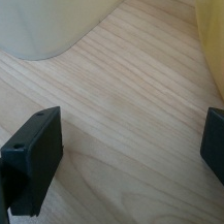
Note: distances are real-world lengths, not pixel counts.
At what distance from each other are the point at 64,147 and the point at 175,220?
0.191ft

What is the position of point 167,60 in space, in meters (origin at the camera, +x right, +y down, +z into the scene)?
(0.033, -0.030, 0.132)

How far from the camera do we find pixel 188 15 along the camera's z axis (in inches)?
5.92

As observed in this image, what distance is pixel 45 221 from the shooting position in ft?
0.302

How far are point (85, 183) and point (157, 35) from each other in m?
0.099

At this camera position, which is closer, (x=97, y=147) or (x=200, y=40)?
(x=97, y=147)

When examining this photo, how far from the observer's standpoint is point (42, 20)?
10.9 centimetres

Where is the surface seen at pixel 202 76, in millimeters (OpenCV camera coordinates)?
(51, -20, 127)

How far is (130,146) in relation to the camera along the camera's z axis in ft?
0.353

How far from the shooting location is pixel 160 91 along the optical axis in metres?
0.122

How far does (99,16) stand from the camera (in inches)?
5.62

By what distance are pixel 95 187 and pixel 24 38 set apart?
8.4 cm

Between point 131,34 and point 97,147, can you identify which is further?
point 131,34

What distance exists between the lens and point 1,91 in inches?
4.81

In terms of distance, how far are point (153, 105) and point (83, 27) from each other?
2.54 inches

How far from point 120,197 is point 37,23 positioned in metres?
0.090

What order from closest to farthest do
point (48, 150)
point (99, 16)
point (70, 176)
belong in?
point (48, 150) < point (70, 176) < point (99, 16)

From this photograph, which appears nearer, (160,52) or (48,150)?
(48,150)

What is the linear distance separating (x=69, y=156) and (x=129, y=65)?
62 mm

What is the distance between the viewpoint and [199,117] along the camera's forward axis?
0.377 feet

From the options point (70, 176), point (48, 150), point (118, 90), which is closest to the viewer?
point (48, 150)

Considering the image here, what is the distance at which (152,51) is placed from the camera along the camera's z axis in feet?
0.445

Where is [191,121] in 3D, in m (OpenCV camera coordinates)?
(0.040, 0.005, 0.114)
